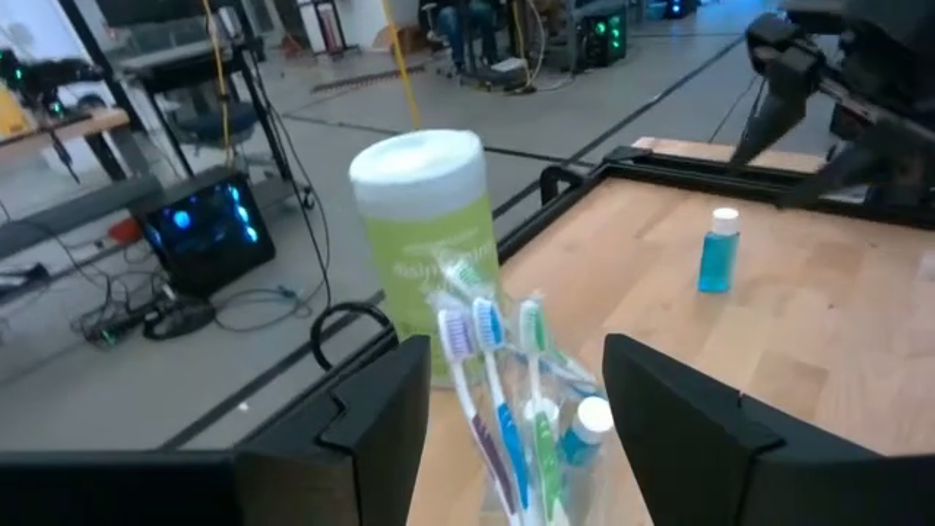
How far must the arm move sideways so the gripper is aligned with the toothbrush seen at (453, 323)?

Best guess: 2.1 centimetres left.

Would the gripper still be short of the toothbrush seen at (453, 323) after advancing 7.9 centimetres in the direction it points?

Yes.

how far till the fingertips are even with the small teal bottle seen at (719, 253)

That'd be 35.5 centimetres.

What is the lateral distance, with direction, from the gripper tips to the small teal bottle seen at (719, 253)?

Estimate: 23.8 centimetres right.

